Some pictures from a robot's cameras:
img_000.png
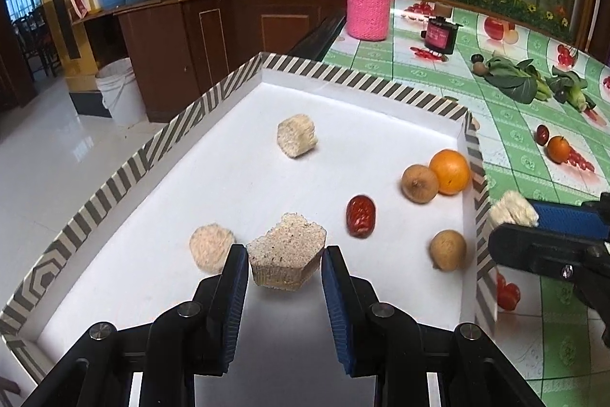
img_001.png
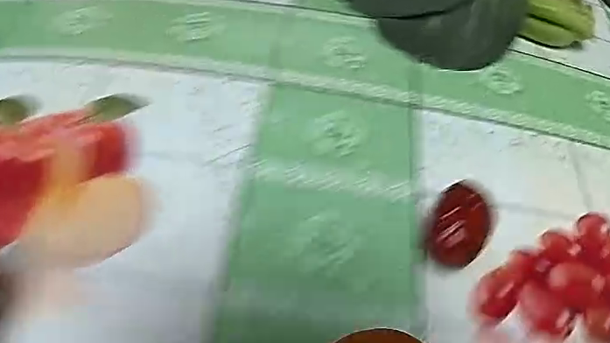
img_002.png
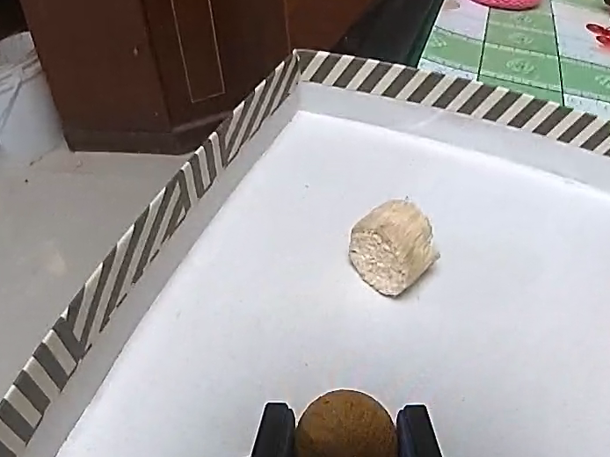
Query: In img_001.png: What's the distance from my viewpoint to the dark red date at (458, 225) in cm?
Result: 16.2 centimeters or so.
